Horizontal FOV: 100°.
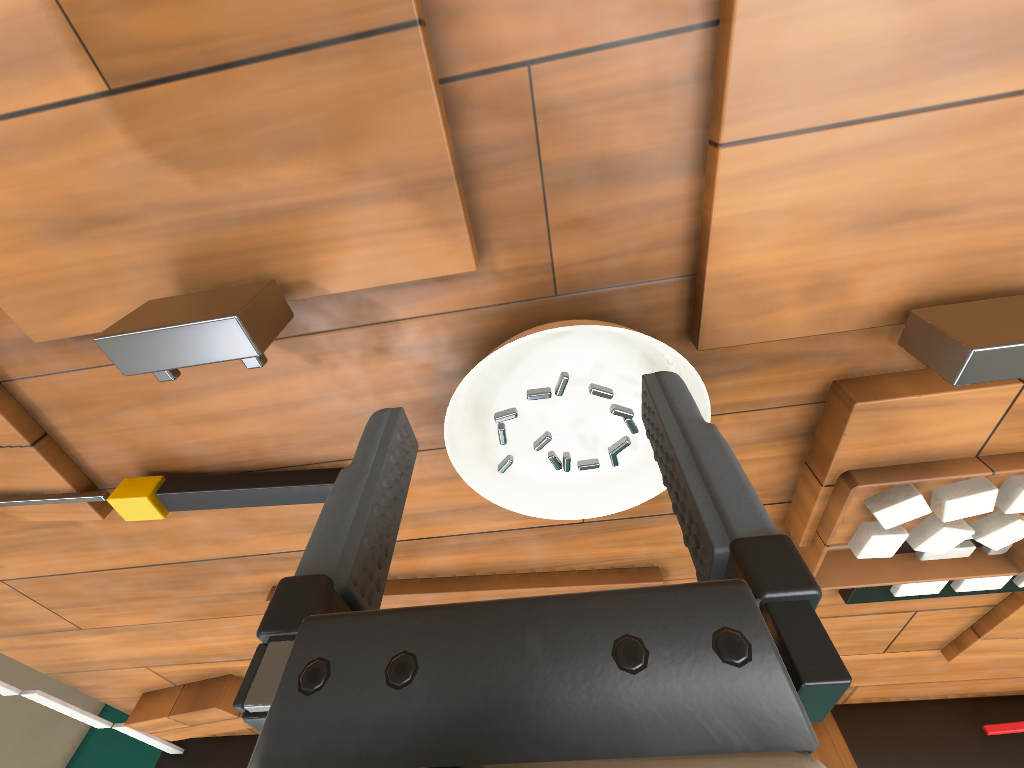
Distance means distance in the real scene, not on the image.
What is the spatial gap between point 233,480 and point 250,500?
25 mm

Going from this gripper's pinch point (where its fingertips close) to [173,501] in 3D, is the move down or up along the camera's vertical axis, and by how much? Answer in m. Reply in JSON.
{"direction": "down", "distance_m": 0.105}

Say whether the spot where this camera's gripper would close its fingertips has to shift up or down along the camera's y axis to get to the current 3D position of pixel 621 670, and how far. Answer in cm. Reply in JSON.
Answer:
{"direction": "down", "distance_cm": 2.9}

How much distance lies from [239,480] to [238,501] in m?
0.021

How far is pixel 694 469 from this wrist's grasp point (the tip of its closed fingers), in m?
0.053

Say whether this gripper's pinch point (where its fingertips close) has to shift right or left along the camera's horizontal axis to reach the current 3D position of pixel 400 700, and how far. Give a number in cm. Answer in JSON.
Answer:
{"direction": "left", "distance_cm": 1.8}

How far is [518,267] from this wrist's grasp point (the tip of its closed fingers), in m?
0.199

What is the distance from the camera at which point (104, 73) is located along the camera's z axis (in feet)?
0.741

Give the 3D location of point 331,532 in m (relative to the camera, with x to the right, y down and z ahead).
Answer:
(-0.039, 0.032, 0.094)

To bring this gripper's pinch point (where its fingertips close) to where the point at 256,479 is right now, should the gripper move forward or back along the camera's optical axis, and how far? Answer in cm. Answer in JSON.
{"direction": "forward", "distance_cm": 29.1}

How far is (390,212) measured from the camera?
10.53 inches

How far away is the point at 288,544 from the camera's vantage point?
1.685 feet

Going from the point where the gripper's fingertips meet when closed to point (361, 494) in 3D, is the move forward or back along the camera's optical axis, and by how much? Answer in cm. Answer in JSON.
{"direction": "back", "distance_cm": 2.7}

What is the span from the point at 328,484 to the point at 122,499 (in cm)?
18.8

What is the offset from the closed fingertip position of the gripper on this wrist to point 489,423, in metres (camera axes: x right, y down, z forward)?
(-0.023, 0.026, 0.244)

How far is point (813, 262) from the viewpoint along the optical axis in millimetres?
286

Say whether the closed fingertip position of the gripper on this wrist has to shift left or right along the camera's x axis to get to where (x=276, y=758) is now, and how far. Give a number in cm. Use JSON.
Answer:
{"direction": "left", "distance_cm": 3.3}

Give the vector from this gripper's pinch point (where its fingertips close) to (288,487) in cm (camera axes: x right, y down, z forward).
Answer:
(-21.6, 9.0, 28.4)

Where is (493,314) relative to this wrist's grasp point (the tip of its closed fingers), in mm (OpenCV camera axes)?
(-17, -61, 200)

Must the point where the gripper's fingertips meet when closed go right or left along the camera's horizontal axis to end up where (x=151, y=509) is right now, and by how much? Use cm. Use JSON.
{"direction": "left", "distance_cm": 34.7}
